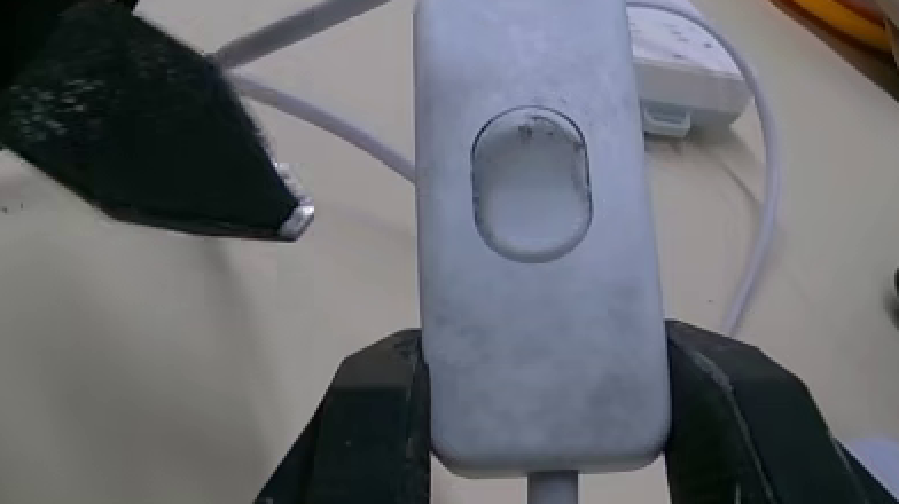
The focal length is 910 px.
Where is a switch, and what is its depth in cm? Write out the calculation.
Location: (521, 216)
Endpoints: (532, 108), (532, 262)
Size in the image = 262 − 108 = 154 px
True size ≈ 1.6 cm
Depth = focal length × true size ÷ size in the image = 910 × 1.6 ÷ 154 = 9.5 cm
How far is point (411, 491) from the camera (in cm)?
7.1
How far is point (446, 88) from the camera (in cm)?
9.7
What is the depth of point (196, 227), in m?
0.12
